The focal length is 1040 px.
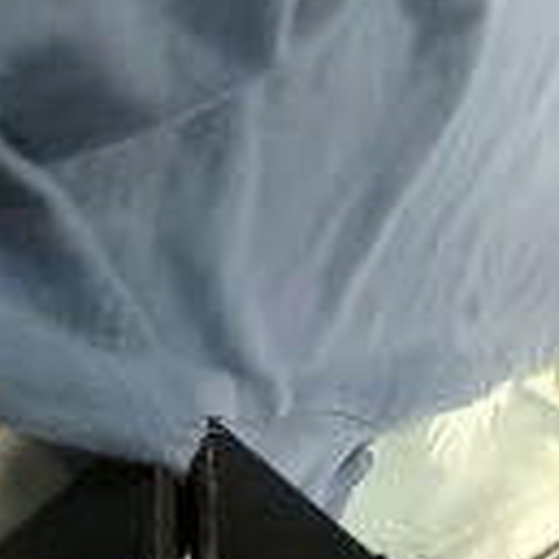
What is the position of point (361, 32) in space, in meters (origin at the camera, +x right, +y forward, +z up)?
(0.020, 0.259, 0.061)

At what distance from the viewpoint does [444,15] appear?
282 mm

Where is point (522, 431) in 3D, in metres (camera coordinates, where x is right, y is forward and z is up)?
(0.124, 0.543, -0.078)

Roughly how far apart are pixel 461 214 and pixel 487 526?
0.882 ft

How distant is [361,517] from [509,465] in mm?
176

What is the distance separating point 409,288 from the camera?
33.3 centimetres

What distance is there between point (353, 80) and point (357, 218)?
1.54 inches

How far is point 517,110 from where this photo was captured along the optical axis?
35.3 cm

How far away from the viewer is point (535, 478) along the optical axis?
1.998 ft

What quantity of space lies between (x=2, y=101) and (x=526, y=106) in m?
0.230

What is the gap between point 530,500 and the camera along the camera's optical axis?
0.623 meters

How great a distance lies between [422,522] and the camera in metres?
0.463

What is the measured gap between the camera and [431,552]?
49.5 cm

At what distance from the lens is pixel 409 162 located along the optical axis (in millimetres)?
291

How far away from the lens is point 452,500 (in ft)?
1.601

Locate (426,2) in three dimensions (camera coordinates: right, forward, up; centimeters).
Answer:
(3.8, 27.5, 7.2)

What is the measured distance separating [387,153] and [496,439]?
263mm
